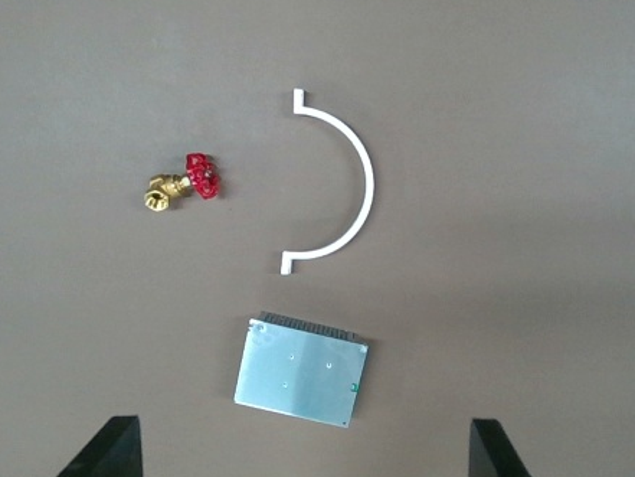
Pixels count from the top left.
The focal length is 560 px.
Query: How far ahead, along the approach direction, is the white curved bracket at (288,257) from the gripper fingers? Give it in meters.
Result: 0.441m
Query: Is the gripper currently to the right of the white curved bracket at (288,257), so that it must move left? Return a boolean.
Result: True
